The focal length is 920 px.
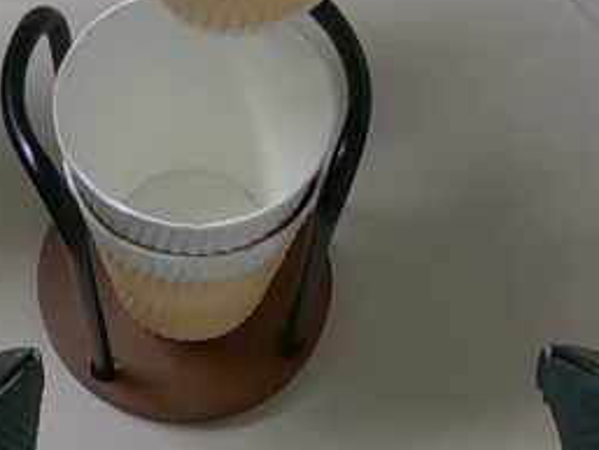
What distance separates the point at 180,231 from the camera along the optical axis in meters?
0.222

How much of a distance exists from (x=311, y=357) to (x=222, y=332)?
1.55 inches

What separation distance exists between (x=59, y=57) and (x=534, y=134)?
0.210 meters

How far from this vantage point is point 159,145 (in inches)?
11.03

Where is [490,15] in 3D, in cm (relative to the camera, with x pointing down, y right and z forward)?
(-9.0, 8.1, 41.5)

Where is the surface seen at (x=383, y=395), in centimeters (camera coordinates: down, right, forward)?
(6.1, 3.0, 33.3)

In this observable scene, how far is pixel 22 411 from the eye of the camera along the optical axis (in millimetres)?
92

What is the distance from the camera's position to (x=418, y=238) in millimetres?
361

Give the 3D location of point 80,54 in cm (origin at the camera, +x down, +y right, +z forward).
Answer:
(-4.4, -5.7, 23.9)

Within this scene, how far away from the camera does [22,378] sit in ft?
0.303

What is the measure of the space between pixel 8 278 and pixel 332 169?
0.156m

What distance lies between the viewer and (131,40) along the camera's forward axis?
0.251 metres

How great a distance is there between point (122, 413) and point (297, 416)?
0.062 metres

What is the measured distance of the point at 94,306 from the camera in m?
0.257

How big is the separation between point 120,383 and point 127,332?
0.060 ft

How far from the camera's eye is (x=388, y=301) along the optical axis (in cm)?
34.7

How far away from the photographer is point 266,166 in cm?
28.3
